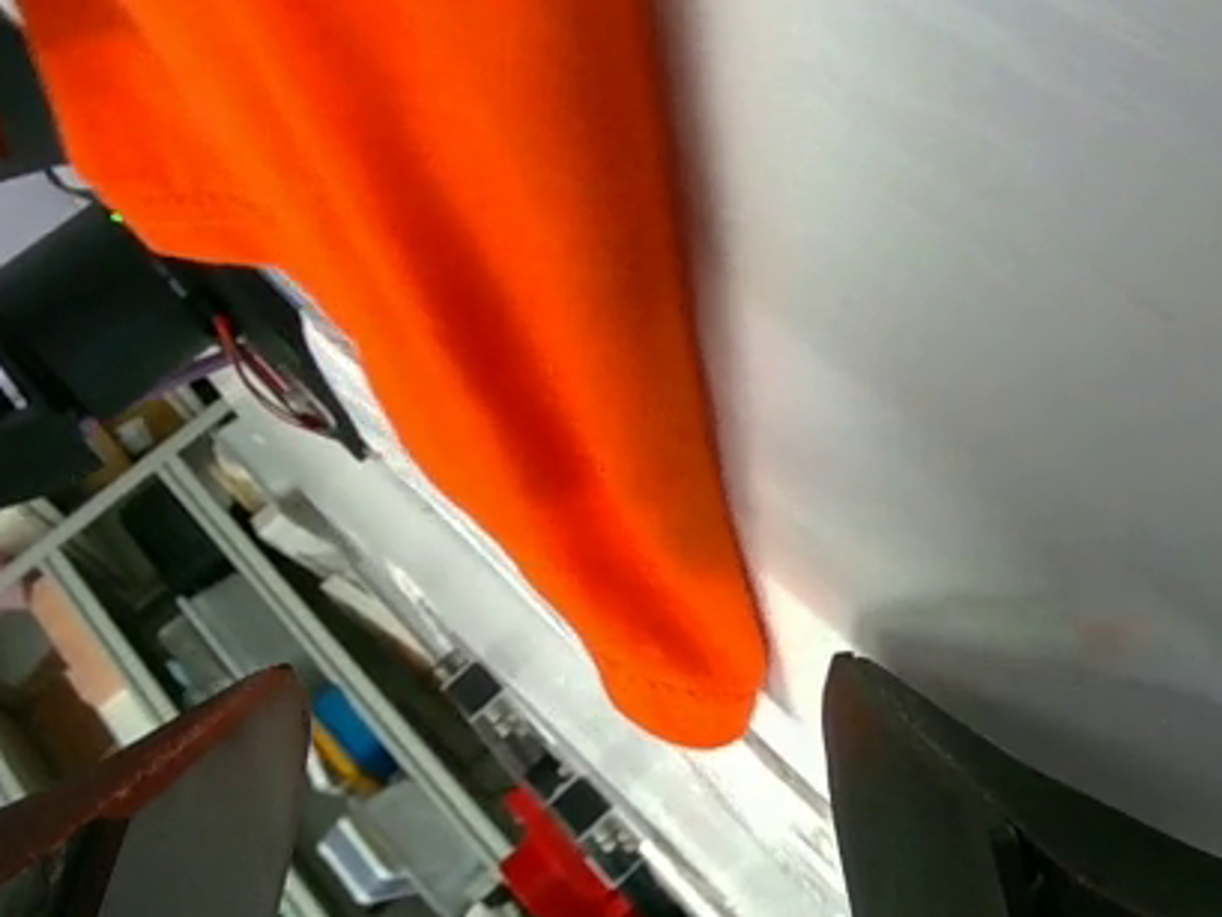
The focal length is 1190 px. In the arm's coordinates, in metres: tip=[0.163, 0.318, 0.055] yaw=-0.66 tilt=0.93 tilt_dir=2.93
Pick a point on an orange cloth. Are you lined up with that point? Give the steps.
Orange cloth: pixel (345, 40)
Going straight down, the gripper lands at: (739, 538)
Gap right in the picture: about -0.056 m
Gap up in the picture: about 0.050 m
Picture right, in the arm's axes = (cos(yaw), sin(yaw)) = (cos(-0.66), sin(-0.66)) = (0.790, -0.613)
Picture up, in the arm's axes = (-sin(yaw), cos(yaw)) = (0.613, 0.790)
Move = gap right * picture right + gap up * picture up = -0.056 * (0.790, -0.613) + 0.050 * (0.613, 0.790) = (-0.014, 0.074) m
Target = tip + move = (0.163, 0.318) + (-0.014, 0.074) = (0.149, 0.392) m
Distance to move = sqrt((-0.014)^2 + 0.074^2) = 0.075 m
Lined up (within 0.02 m)? 0.075 >= 0.02, so no
